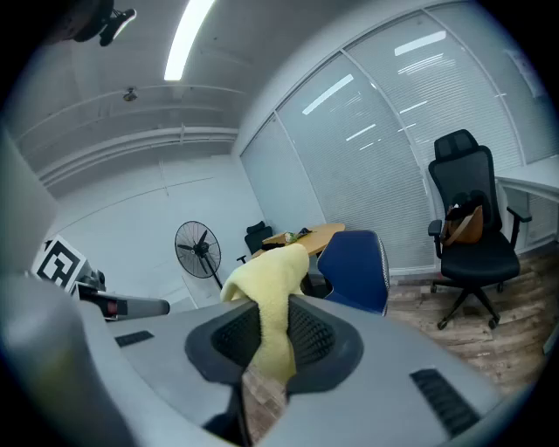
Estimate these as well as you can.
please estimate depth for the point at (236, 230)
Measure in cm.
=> Approximately 207 cm.
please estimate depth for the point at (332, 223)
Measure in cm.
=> Approximately 139 cm.
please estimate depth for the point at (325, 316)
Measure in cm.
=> Approximately 7 cm.
